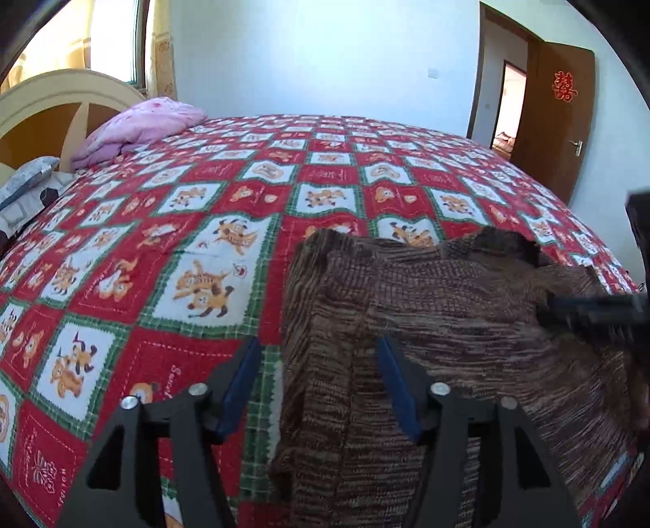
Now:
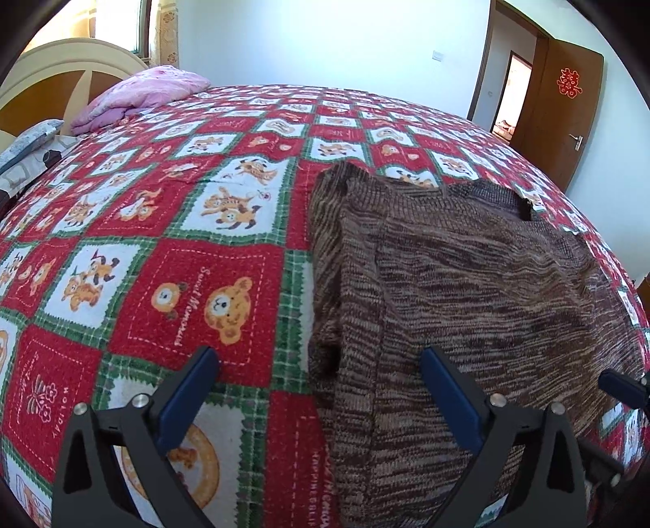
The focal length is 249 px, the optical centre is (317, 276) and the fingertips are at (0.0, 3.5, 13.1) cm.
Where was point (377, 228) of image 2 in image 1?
[355, 325]
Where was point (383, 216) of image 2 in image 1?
[364, 306]
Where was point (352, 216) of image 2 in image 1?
[326, 311]
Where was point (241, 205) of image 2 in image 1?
[215, 284]
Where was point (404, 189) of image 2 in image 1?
[397, 252]
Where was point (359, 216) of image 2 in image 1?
[336, 307]
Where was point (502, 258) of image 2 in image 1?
[505, 340]
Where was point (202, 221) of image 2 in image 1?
[173, 306]
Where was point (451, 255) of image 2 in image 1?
[442, 351]
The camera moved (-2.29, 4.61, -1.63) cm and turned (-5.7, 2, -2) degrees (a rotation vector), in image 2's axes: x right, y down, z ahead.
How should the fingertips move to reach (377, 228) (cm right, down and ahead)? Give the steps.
Match in image 1: (355, 325)
Lens distortion: small
With the camera's turn undone = (355, 325) rotated by (5.7, -2, 2) degrees = (344, 301)
Shift in y = 301 - 228 = 73 px
Pixels from centre = 301 - 276 = 25 px
Depth = (focal length · move down - pixels from centre · move ahead) / shift = (249 · 4.61 - 25 · (-1.63)) / 73 = (1147.89 - (-40.75)) / 73 = 1188.64 / 73 = 16.3 cm
Right of the camera ≈ 4.0 cm
Down from the camera ≈ -3.3 cm
From the fingertips = (right, down, depth) - fingertips = (4.0, -3.3, 16.3) - (0.0, 3.5, 13.1) = (4.0, -6.8, 3.2) cm
Between the fingers? no
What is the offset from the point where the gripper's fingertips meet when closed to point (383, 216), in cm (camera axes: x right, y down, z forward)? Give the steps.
Match in image 1: (364, 306)
Lens distortion: small
With the camera's turn undone = (364, 306) rotated by (5.7, -2, 2) degrees = (354, 282)
Shift in y = 282 - 216 = 66 px
Pixels from centre = 282 - 276 = 6 px
Depth = (focal length · move down - pixels from centre · move ahead) / shift = (249 · 4.61 - 6 · (-1.63)) / 66 = (1147.89 - (-9.78)) / 66 = 1157.67 / 66 = 17.5 cm
Right of the camera ≈ 4.9 cm
Down from the camera ≈ -4.5 cm
From the fingertips = (right, down, depth) - fingertips = (4.9, -4.5, 17.5) - (0.0, 3.5, 13.1) = (4.9, -8.0, 4.4) cm
Between the fingers? no
